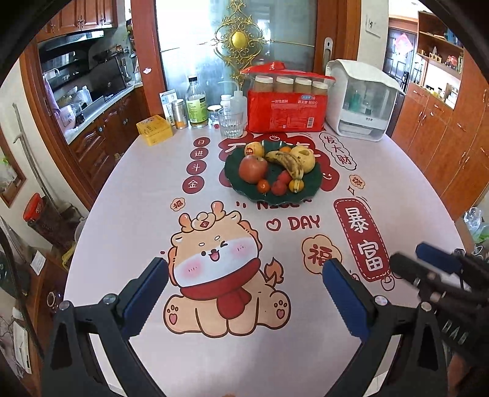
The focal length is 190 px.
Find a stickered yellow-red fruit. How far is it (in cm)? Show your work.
Position in the image: (254, 149)
Opposite edges: (244, 149), (264, 149)
Span in the image = 264 - 244 = 20 px
Real span: about 5.0 cm
Distance from the camera = focal length * real span / span in the image = 190 * 5.0 / 20 = 47.5 cm
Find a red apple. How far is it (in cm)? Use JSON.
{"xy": [253, 169], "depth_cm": 39.8}
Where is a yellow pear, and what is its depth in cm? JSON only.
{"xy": [302, 157], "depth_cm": 41.7}
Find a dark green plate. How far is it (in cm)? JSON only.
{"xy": [244, 192], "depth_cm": 39.4}
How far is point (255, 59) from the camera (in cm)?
55.0
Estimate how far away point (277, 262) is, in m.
0.316
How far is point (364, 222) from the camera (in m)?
0.363
